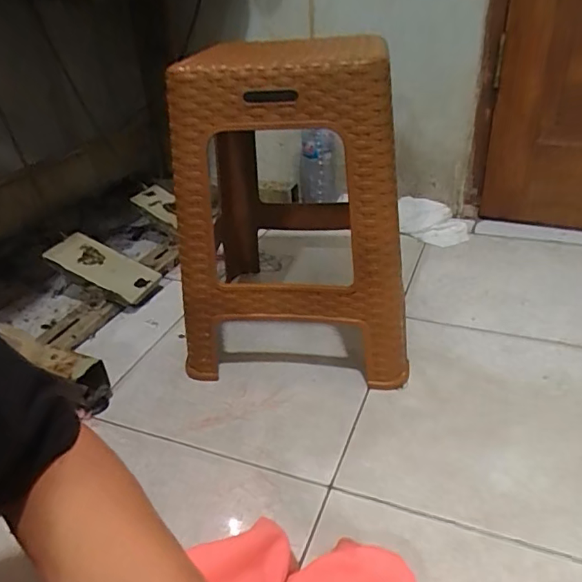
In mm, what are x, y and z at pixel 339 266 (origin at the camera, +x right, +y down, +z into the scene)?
(113, -57, 1195)

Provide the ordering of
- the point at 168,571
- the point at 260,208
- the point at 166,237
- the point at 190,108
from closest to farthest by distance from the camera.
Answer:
the point at 168,571, the point at 190,108, the point at 260,208, the point at 166,237

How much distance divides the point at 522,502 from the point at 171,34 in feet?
3.49

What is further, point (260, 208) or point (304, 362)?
point (260, 208)

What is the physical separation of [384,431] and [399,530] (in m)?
0.14

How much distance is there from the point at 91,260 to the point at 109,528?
0.76 m

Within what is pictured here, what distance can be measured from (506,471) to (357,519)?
203 millimetres

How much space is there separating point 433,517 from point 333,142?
771mm

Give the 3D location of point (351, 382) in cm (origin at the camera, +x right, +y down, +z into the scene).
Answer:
(9.4, 14.3, 79.0)

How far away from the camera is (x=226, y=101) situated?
59.4 cm

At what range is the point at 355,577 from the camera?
48.8 cm

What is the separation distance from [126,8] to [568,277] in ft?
3.52

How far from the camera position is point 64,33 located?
3.443 ft

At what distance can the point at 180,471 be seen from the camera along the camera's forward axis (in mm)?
667

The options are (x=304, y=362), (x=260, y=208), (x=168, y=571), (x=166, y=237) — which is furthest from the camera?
(x=166, y=237)

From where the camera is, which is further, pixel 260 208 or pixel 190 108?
pixel 260 208

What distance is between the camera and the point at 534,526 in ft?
1.91

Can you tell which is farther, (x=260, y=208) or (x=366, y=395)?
(x=260, y=208)

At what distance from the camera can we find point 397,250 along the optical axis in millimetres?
683

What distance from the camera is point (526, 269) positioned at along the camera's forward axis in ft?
3.47

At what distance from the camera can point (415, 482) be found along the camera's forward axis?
0.63 meters

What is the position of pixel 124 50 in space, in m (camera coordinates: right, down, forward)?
(-0.373, -0.537, 1.133)

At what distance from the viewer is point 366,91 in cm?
58.2
